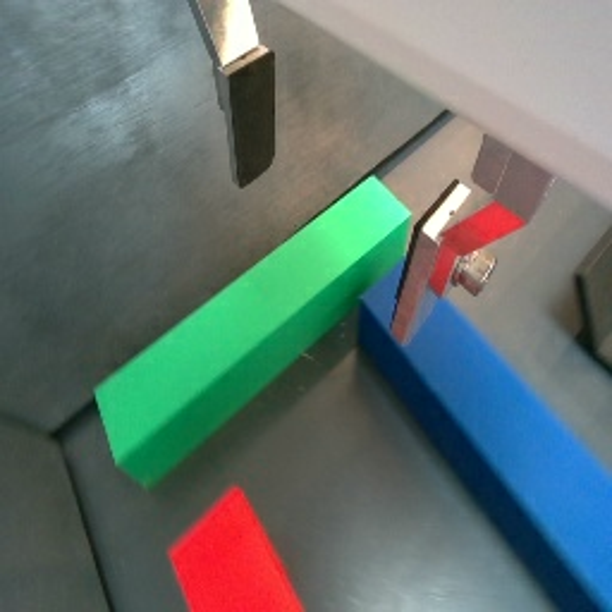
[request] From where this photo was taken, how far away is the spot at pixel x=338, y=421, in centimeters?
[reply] 22.0 cm
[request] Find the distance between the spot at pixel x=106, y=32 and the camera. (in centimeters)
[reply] 22.5 cm
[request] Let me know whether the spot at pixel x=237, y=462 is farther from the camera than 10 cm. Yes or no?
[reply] yes
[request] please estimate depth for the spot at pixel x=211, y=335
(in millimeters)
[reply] 209 mm
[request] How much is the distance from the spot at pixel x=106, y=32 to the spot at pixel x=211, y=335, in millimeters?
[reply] 154 mm
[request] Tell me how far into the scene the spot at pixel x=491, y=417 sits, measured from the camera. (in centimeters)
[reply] 17.7 cm
